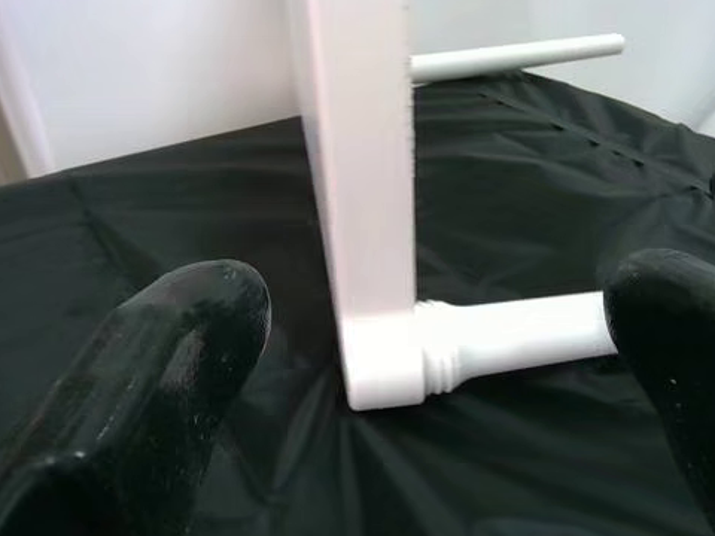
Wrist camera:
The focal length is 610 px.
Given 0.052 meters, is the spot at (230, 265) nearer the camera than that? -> no
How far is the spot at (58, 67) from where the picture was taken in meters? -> 0.571 meters
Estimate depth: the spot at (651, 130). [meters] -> 0.652 meters
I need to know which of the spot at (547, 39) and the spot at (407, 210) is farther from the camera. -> the spot at (547, 39)
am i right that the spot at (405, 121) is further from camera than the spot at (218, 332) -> yes
